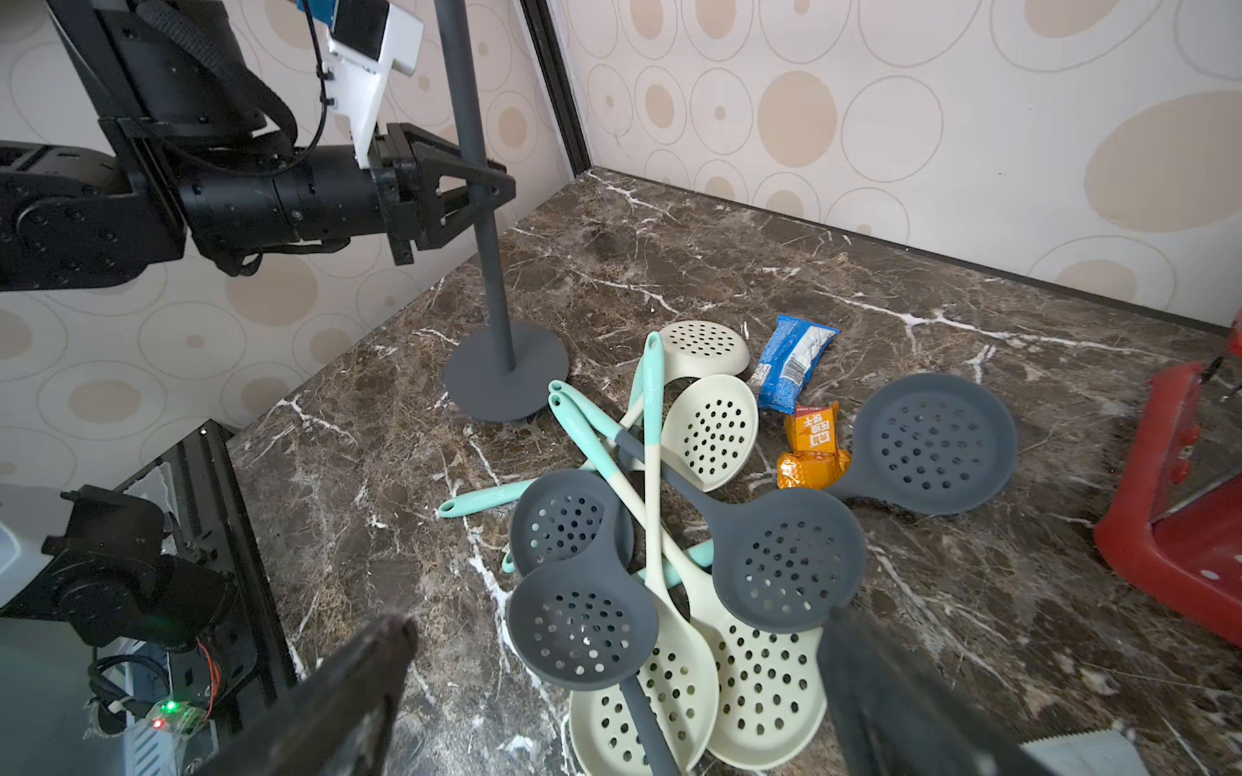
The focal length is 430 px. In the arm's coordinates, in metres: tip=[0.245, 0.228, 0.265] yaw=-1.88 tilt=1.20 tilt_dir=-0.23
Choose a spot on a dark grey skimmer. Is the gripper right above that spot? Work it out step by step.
Dark grey skimmer: at (788, 558)
Where the gripper would land: (702, 738)
Error right in the image: about 0.070 m
Error up in the image: about 0.092 m
Image right, in the arm's axes = (cos(yaw), sin(yaw)) = (cos(-1.88), sin(-1.88)) = (-0.304, -0.953)
Image up, in the arm's axes = (-sin(yaw), cos(yaw)) = (0.953, -0.304)
Move = error right * image right + error up * image up = 0.070 * (-0.304, -0.953) + 0.092 * (0.953, -0.304) = (0.066, -0.095) m
Target = tip + move = (0.245, 0.228) + (0.066, -0.095) = (0.311, 0.133) m
Length of the move = sqrt(0.066^2 + (-0.095)^2) = 0.116 m
Lined up (within 0.02 m)? 0.116 >= 0.02, so no
